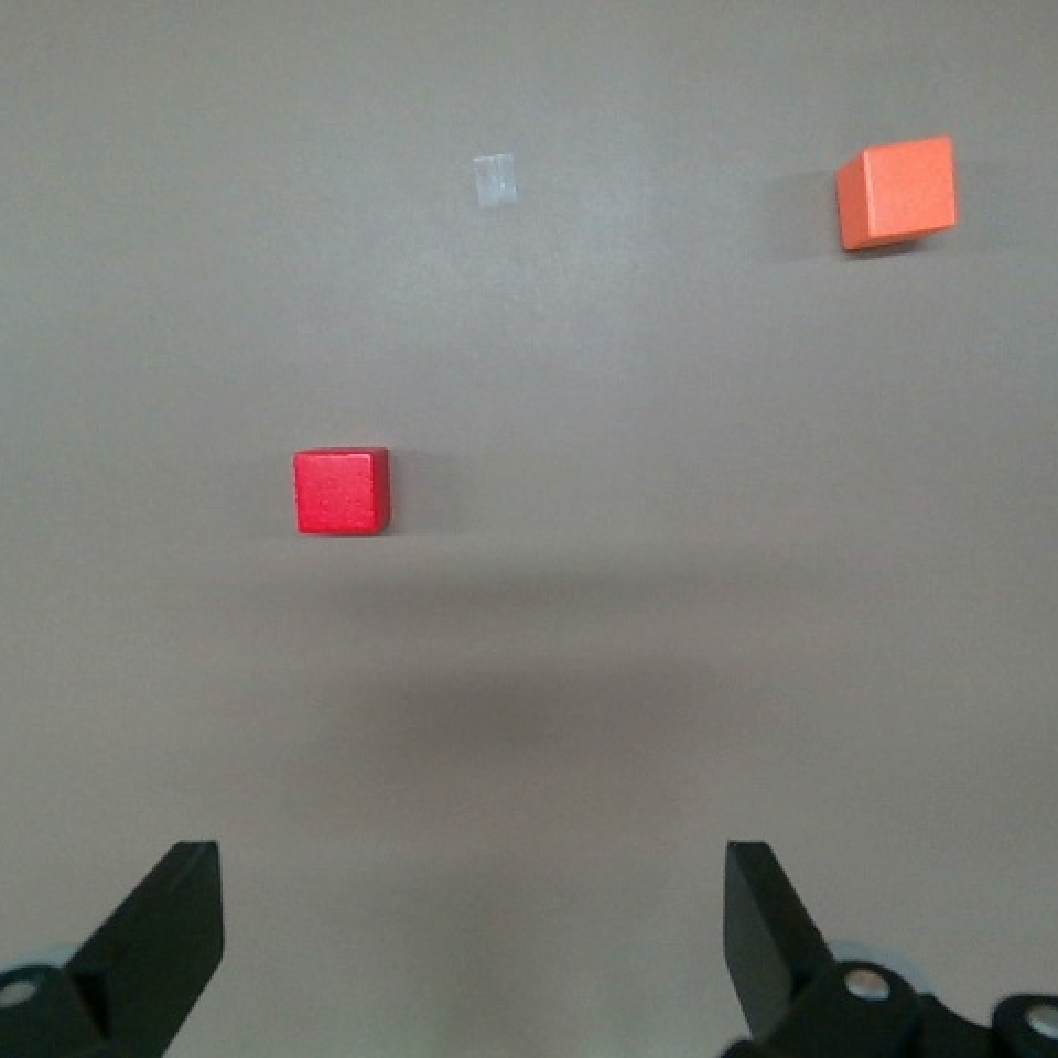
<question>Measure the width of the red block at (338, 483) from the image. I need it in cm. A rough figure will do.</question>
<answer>6 cm</answer>
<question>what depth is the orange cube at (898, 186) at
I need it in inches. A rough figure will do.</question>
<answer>19 in</answer>
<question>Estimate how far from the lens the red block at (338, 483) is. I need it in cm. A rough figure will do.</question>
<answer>51 cm</answer>
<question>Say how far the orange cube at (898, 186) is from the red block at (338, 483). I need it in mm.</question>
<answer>365 mm</answer>
